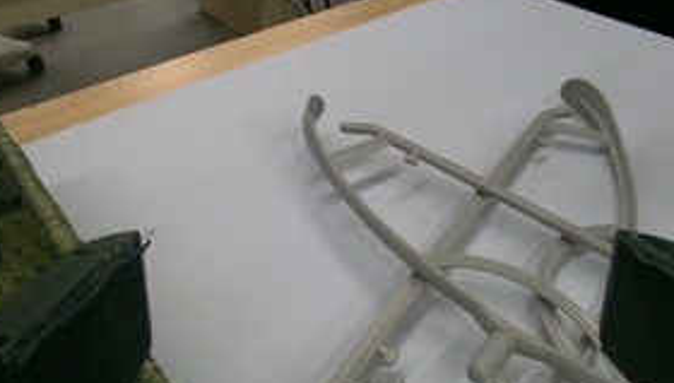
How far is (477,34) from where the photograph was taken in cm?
57.2

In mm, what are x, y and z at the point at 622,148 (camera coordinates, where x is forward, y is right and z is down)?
(393, 210, -31)

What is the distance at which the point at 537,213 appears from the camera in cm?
32.6

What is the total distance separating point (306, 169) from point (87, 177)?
15.7 centimetres

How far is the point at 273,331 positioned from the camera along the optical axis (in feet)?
0.899

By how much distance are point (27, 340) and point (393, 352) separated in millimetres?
209

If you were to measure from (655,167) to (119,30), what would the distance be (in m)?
2.018

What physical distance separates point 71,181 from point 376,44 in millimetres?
325

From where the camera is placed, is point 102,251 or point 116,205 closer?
point 102,251

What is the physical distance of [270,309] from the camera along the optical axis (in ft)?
0.936

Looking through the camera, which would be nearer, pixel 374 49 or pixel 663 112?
pixel 663 112

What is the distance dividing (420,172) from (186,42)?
174.0 cm

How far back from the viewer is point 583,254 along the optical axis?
0.324 meters

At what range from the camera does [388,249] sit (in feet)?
1.061

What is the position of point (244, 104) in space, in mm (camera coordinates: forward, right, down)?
(450, -80, -73)

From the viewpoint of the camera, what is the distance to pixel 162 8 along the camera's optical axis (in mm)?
2172

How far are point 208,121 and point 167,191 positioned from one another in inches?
3.54

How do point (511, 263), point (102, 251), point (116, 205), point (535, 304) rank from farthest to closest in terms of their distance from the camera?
1. point (116, 205)
2. point (511, 263)
3. point (535, 304)
4. point (102, 251)

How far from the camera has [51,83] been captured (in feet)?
5.521

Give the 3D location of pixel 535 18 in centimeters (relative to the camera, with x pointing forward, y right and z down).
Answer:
(60.7, 22.3, -19.4)

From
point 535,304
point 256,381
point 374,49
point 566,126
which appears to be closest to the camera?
point 256,381

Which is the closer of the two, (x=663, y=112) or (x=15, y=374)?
(x=15, y=374)

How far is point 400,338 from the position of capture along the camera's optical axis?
27.3 centimetres
